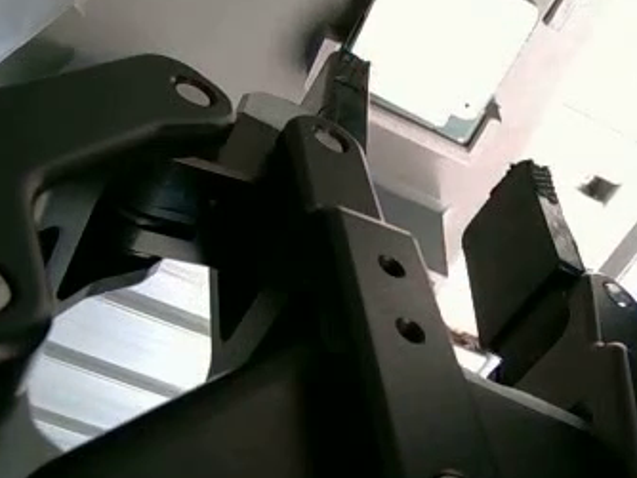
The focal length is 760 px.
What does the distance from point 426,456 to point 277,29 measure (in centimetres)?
18.2

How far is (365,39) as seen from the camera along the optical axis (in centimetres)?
21.4

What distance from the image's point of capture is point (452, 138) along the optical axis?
23.1 cm

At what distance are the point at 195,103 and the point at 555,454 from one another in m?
0.070

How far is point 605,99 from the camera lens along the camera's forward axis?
24.0 cm

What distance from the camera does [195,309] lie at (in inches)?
11.74

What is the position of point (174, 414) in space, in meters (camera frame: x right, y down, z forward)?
(-0.014, 0.017, 0.073)

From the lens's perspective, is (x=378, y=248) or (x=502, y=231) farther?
(x=502, y=231)

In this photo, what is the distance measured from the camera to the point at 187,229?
11.5 centimetres

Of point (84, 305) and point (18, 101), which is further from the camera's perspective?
point (84, 305)

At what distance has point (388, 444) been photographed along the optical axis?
2.75 inches

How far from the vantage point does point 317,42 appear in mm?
232

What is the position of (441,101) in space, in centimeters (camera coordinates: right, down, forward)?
(3.6, -4.0, 22.2)

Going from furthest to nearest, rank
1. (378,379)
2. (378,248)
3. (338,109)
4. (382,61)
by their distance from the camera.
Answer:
(382,61), (338,109), (378,248), (378,379)

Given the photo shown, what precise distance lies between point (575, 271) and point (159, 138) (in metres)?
0.076

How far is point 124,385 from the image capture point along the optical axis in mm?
321

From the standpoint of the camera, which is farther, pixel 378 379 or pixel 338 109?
pixel 338 109

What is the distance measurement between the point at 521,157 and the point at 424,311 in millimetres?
173

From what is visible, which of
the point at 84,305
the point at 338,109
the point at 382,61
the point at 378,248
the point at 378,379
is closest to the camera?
the point at 378,379

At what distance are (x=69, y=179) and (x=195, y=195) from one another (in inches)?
0.94

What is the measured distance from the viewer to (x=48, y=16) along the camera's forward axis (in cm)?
20.8

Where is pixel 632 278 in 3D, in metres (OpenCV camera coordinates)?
(0.116, 0.015, 0.272)

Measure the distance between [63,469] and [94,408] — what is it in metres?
0.282
